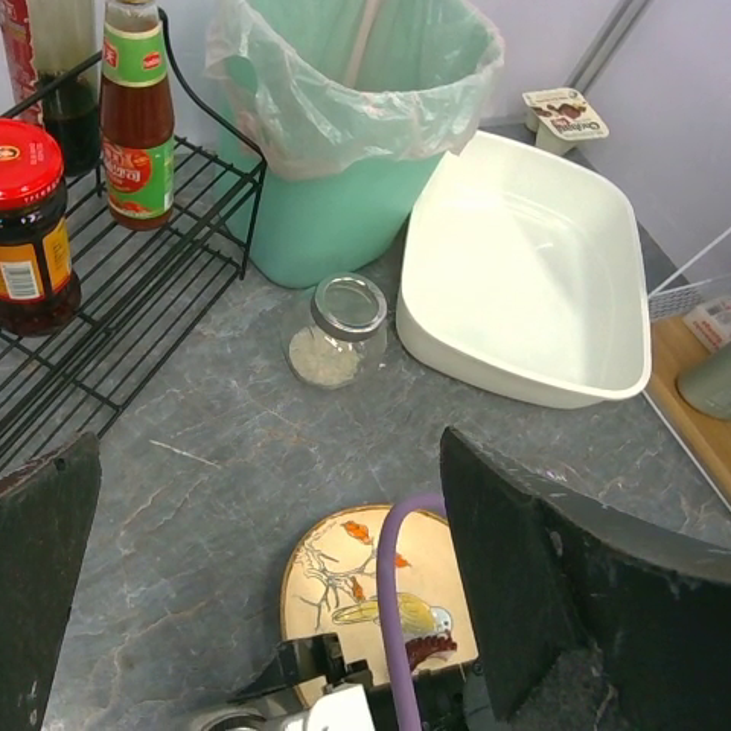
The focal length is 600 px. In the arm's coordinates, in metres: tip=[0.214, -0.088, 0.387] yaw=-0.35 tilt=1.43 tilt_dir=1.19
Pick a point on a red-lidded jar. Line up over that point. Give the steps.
Red-lidded jar: at (9, 221)
Spot straight below the gripper: (191, 646)
Offset right in the image ≈ -0.123 m
Offset up in the image ≈ 0.176 m
Image right, in the arm's axes = (cos(yaw), sin(yaw)) = (cos(-0.35), sin(-0.35)) = (0.939, -0.343)
Image up, in the arm's axes = (-sin(yaw), cos(yaw)) = (0.343, 0.939)
Move = offset right × image right + offset up × image up = -0.123 × (0.939, -0.343) + 0.176 × (0.343, 0.939) = (-0.055, 0.207) m
Goal = tip + move = (0.214, -0.088) + (-0.055, 0.207) = (0.159, 0.119) m
Length of the move = √((-0.055)² + 0.207²) = 0.214 m
Lined up to begin with (within 0.02 m)? 0.214 ≥ 0.02, so no
